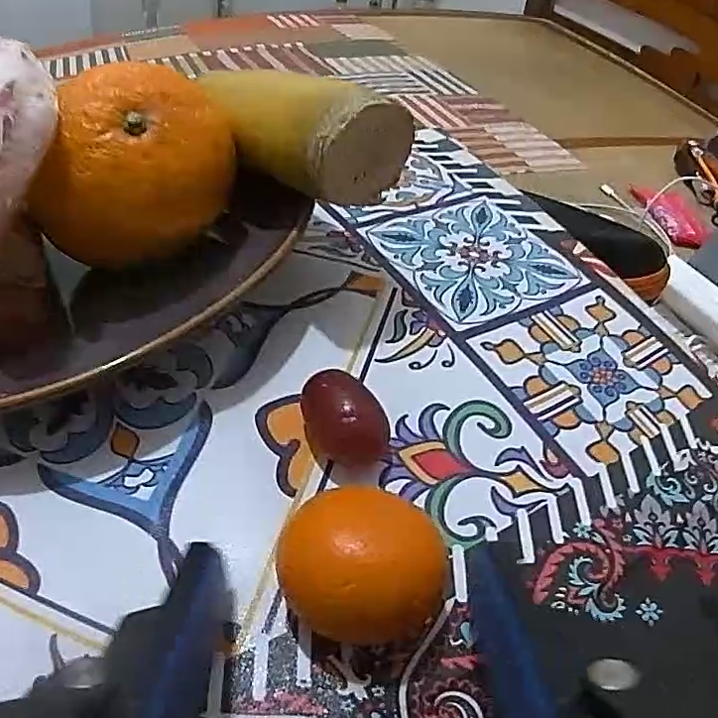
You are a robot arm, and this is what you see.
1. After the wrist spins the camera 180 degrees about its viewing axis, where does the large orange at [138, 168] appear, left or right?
right
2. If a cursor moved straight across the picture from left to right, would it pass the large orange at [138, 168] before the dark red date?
yes
